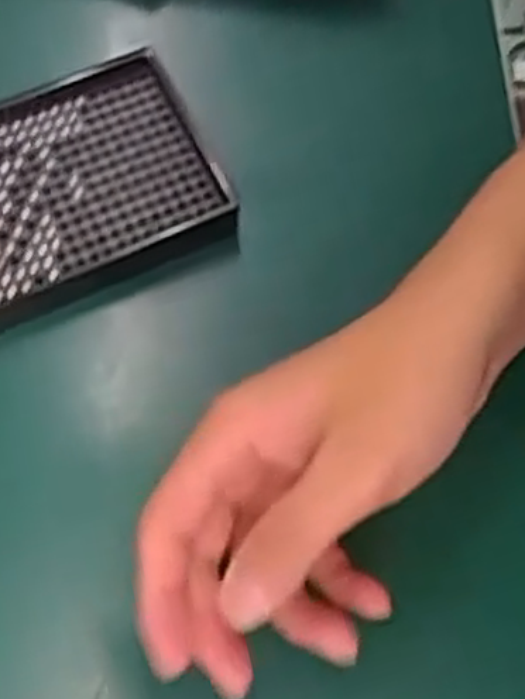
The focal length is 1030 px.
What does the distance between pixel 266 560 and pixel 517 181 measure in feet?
0.546

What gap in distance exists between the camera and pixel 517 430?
422 mm

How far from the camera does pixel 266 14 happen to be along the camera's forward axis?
1.535 ft

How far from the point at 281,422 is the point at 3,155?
0.590 ft

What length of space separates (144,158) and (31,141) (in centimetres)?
4.9

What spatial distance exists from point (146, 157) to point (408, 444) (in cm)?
17.4

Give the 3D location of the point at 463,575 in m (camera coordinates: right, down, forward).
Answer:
(0.077, 0.086, 0.423)

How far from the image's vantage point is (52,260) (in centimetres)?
40.8

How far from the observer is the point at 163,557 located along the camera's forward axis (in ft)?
1.123

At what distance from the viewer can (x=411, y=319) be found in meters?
0.346

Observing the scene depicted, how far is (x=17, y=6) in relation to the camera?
652mm

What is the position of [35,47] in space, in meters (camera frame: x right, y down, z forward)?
(-0.158, -0.212, 0.689)

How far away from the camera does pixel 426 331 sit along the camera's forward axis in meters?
0.341

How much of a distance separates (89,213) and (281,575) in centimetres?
17.1

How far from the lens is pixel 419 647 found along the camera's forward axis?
421 millimetres

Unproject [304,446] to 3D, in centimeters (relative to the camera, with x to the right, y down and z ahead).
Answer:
(1.2, 2.9, 33.1)

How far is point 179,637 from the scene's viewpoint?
0.341 m
